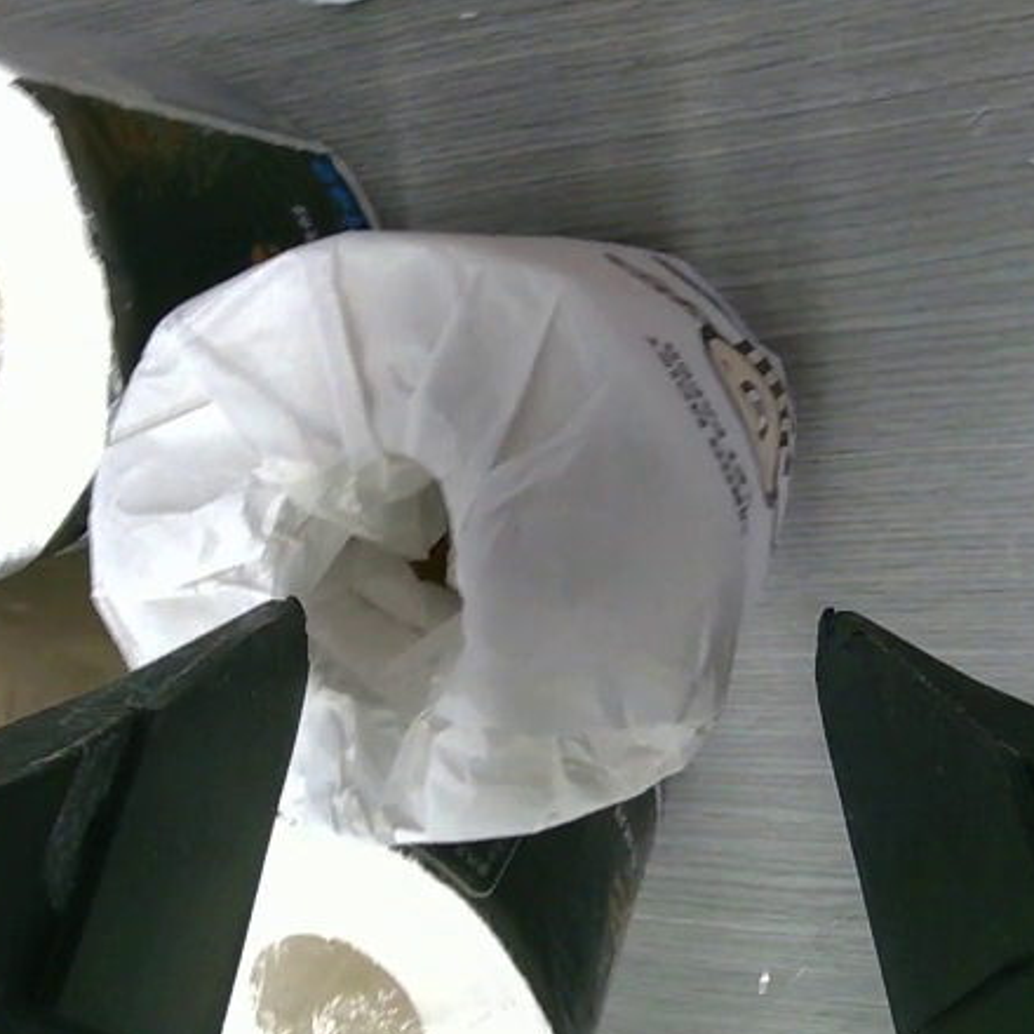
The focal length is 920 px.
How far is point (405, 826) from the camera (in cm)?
14.9
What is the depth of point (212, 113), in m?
0.202
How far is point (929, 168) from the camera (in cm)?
20.9
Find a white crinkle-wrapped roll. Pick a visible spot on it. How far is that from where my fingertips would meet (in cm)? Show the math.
Where the fingertips would meet: at (557, 631), depth ≈ 14.9 cm
White crinkle-wrapped roll: at (527, 461), depth ≈ 12.9 cm
Forward = object depth − fingertip depth = 12.9 − 14.9 = -2.0 cm
Right of the fingertips ≈ -0.4 cm
Down from the fingertips ≈ -2.6 cm
Distance = √(forward² + right² + down²) = √((-2.0)² + (-0.4)² + (-2.6)²) = 3.3 cm
